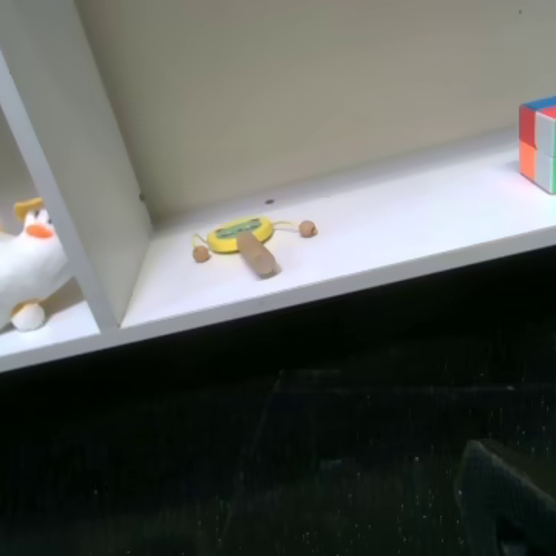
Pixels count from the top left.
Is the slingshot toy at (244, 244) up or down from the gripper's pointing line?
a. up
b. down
b
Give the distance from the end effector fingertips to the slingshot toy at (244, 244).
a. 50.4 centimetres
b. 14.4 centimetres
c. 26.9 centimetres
c
